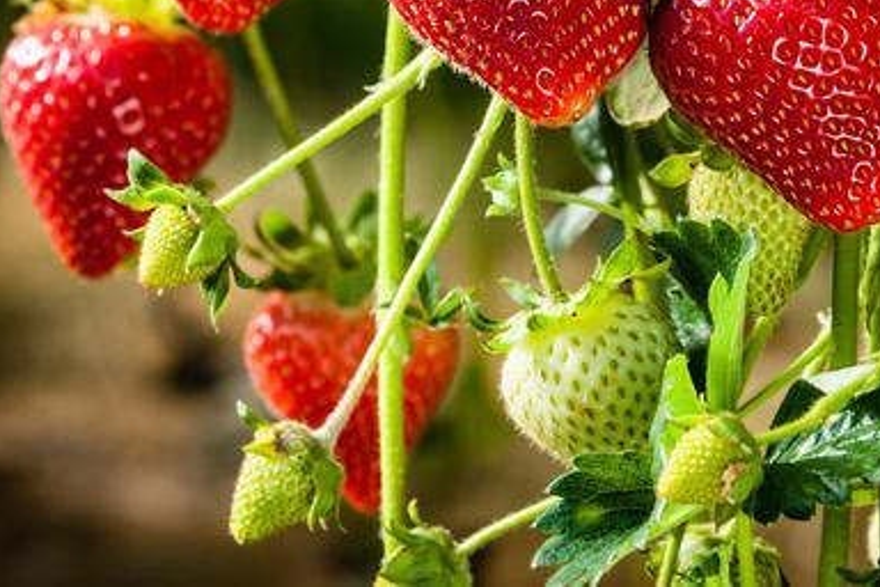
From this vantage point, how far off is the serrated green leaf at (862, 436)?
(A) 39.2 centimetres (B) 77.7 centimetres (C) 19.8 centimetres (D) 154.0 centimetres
A
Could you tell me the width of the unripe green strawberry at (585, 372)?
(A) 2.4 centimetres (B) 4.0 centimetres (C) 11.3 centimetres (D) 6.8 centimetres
A
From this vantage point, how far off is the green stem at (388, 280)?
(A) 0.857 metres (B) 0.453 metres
B
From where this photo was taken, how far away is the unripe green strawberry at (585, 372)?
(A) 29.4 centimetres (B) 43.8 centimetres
B
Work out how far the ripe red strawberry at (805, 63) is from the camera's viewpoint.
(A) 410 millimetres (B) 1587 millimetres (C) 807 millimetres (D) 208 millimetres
A
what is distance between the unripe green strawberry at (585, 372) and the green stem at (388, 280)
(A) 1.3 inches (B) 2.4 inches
A
